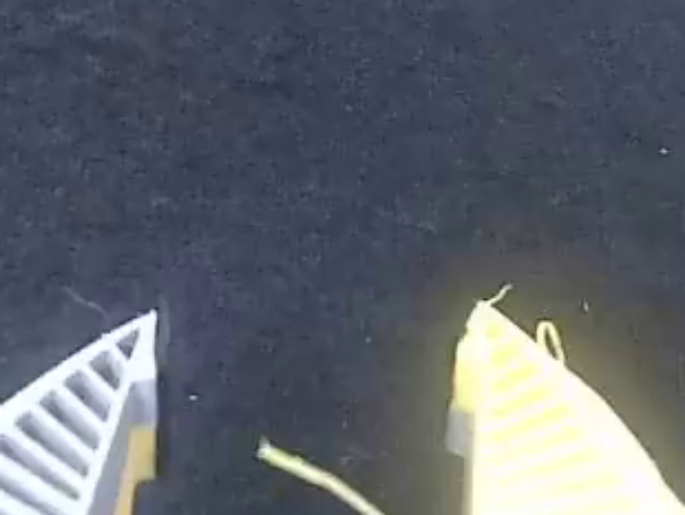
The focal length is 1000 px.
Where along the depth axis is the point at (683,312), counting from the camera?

It's about 21.1 cm away.

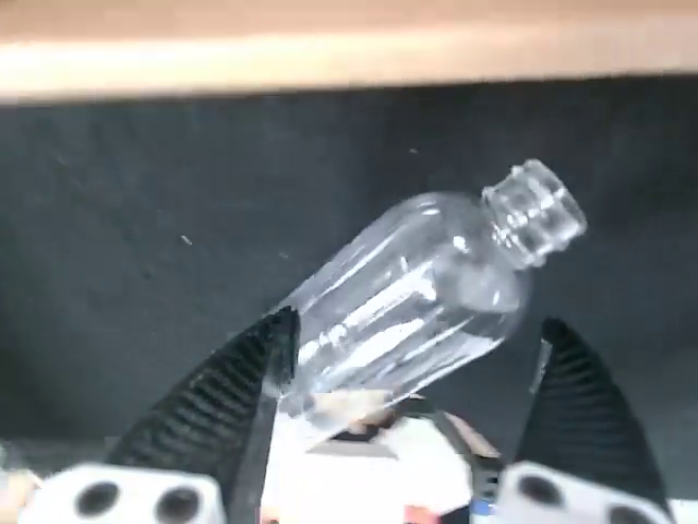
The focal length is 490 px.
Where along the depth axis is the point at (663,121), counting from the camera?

It's about 11.7 cm away.

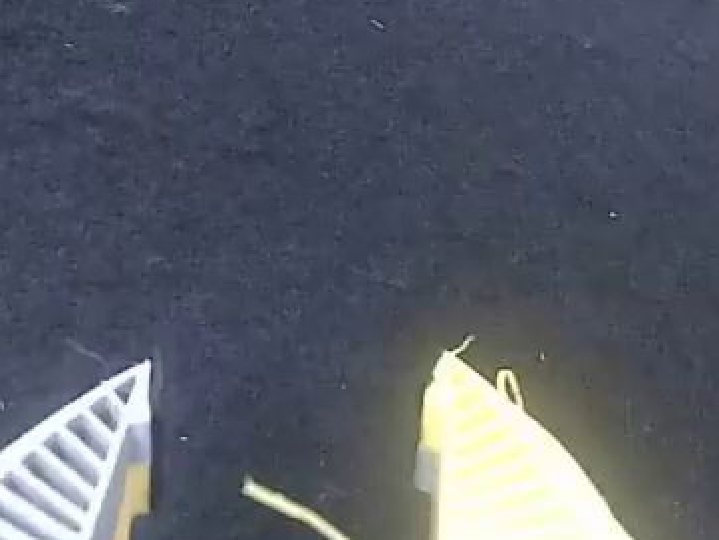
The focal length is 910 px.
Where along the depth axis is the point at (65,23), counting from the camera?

It's about 21.0 cm away.

